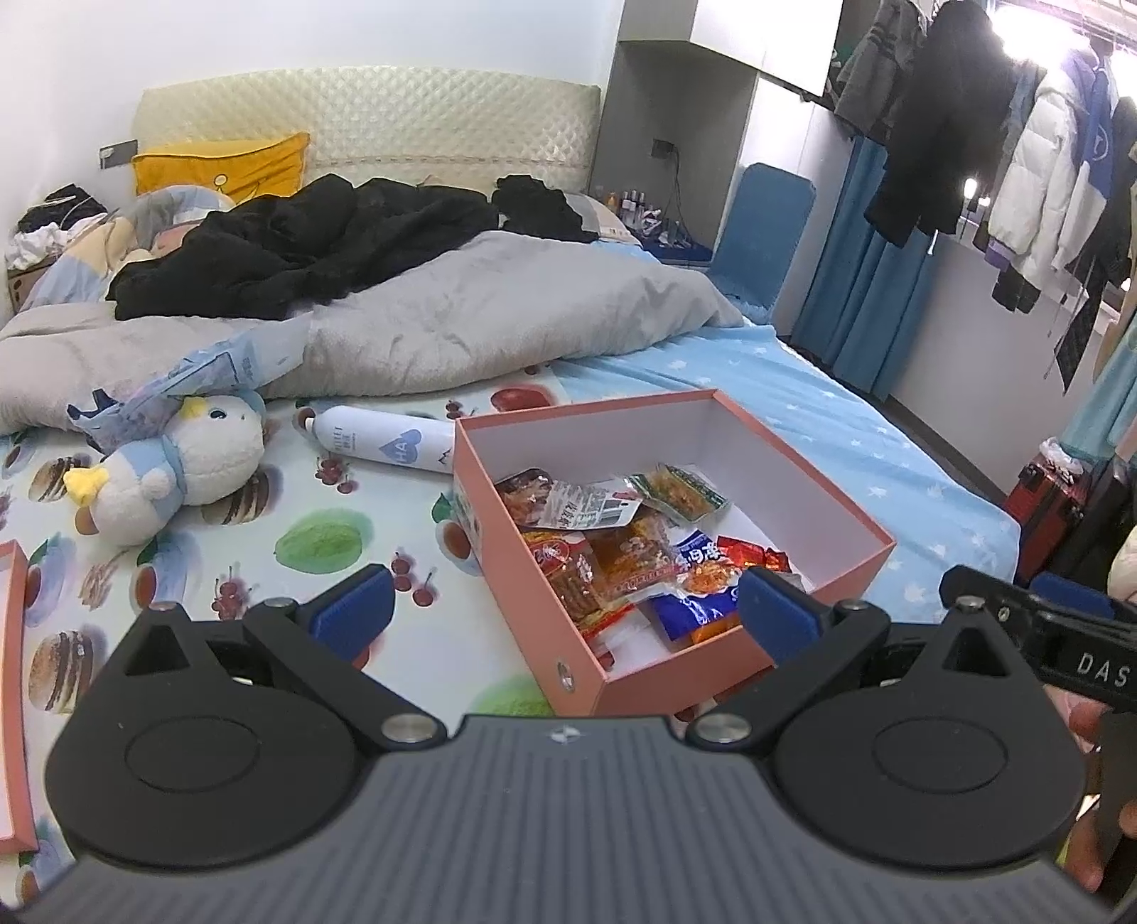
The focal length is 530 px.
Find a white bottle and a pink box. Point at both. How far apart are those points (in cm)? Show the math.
White bottle: pixel (349, 431), depth ≈ 57.9 cm
Pink box: pixel (787, 505), depth ≈ 56.9 cm
Offset in the image plane ≈ 51.1 cm
Depth offset = 57.9 − 56.9 = 1.0 cm
Total distance = √(offset in the image plane² + depth offset²) = √(51.1² + 1.0²) = 51.1 cm
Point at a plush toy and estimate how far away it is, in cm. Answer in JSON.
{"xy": [211, 447], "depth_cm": 45.6}
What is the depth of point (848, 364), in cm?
231.3
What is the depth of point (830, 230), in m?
2.23
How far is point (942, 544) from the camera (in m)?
0.63
